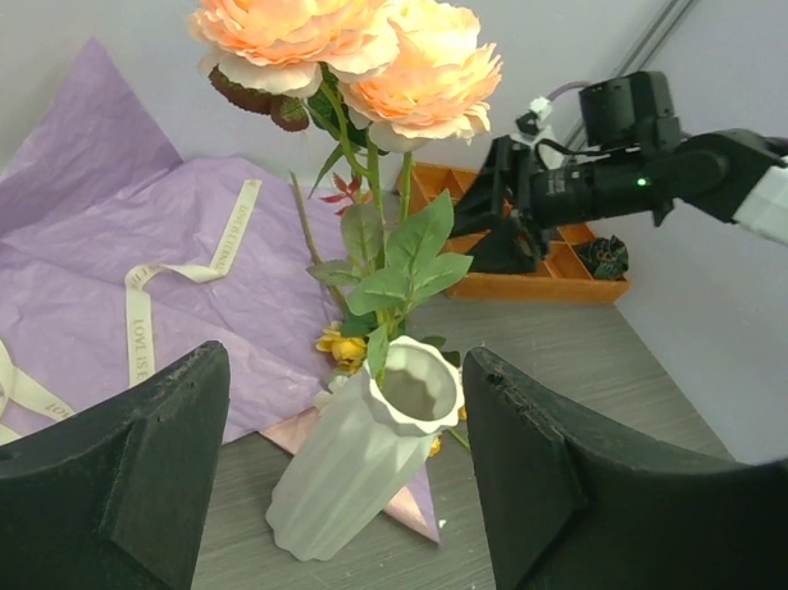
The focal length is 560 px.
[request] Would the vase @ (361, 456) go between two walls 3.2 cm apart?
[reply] no
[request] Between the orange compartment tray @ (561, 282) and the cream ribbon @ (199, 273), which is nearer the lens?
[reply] the cream ribbon
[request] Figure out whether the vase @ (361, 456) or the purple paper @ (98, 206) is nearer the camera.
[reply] the vase
